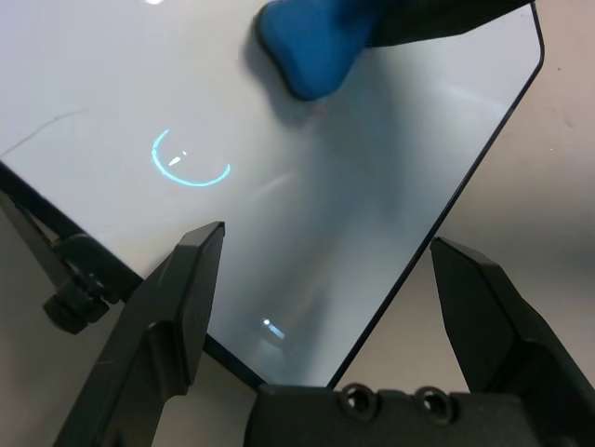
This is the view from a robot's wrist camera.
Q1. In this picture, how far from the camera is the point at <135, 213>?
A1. 0.117m

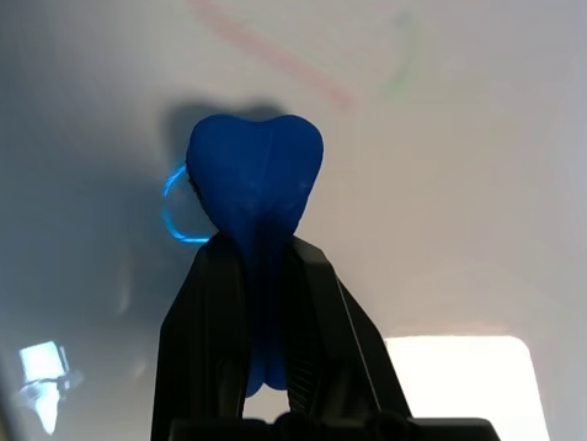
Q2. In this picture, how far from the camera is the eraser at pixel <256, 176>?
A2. 0.131m

